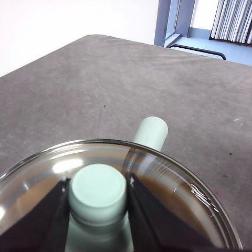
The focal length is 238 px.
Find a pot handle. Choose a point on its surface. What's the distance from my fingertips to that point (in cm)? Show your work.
Where the fingertips would meet: at (100, 183), depth: about 12.3 cm
Pot handle: at (151, 132), depth: about 24.5 cm
Forward = object depth - fingertip depth = 24.5 - 12.3 = 12.2 cm
Right of the fingertips: about 5.4 cm
Down from the fingertips: about -2.4 cm
Distance = sqrt(forward^2 + right^2 + down^2) = sqrt(12.2^2 + 5.4^2 + (-2.4)^2) = 13.6 cm
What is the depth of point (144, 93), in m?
0.530
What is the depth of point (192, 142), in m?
0.409
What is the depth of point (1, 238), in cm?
7.3
